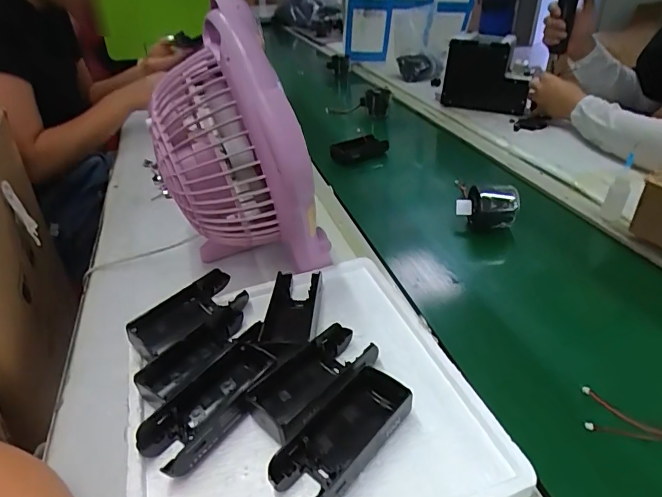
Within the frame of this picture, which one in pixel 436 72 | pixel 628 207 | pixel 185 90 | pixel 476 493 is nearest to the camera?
pixel 476 493

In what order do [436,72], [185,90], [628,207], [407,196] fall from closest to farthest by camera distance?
[185,90] → [628,207] → [436,72] → [407,196]

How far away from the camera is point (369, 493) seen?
299 millimetres

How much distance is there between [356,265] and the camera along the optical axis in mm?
501

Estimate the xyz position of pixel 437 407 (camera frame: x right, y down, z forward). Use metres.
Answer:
(0.082, 0.123, 0.351)

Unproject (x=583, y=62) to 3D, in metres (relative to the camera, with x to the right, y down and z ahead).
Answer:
(0.539, -0.398, 0.974)

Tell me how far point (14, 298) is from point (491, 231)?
0.58 meters

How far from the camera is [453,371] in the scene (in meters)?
0.37

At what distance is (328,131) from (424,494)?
0.99m

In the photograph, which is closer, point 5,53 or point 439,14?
point 5,53

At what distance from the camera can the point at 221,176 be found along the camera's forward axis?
41.0 cm

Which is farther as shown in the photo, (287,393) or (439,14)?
(439,14)

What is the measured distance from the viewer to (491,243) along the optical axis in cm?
64.4

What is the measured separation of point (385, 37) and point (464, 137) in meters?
0.98

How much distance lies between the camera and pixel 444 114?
1.01m

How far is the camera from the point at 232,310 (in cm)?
43.1

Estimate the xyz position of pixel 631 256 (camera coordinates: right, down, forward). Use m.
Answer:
(0.407, 0.010, 0.618)

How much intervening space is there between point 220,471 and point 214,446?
1.8 cm

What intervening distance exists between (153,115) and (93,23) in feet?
3.89

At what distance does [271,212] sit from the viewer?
0.44m

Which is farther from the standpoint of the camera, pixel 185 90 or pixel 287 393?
pixel 185 90

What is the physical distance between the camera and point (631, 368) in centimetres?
72.9

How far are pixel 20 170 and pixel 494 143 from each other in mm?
854
